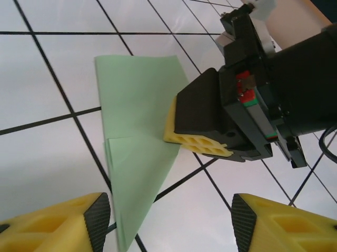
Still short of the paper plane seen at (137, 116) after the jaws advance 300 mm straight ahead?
no
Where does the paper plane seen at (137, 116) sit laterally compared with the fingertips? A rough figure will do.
About 34 mm left, I think.
